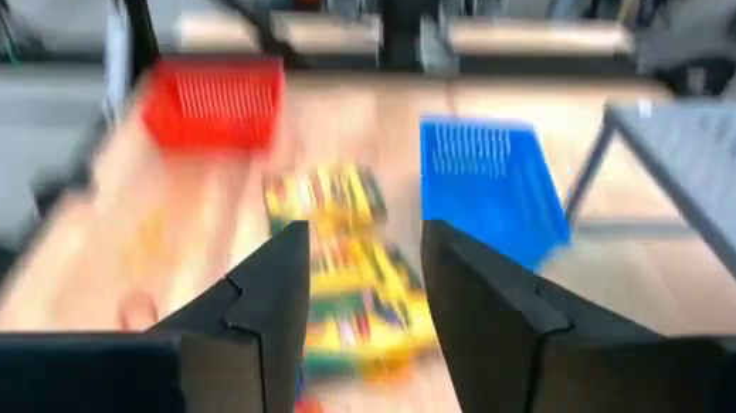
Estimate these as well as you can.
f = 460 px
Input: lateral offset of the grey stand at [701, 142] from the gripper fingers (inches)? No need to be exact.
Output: right: 10in
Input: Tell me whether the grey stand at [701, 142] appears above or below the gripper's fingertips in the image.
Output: above
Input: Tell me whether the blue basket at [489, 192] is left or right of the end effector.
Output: right
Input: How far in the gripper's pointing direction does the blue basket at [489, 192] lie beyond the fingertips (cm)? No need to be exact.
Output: approximately 33cm
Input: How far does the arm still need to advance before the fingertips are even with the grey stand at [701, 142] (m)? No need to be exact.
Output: approximately 0.20m
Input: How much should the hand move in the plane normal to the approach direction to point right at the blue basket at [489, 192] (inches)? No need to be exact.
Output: right: 6in, then down: 6in
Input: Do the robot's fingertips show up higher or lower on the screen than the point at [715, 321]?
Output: higher
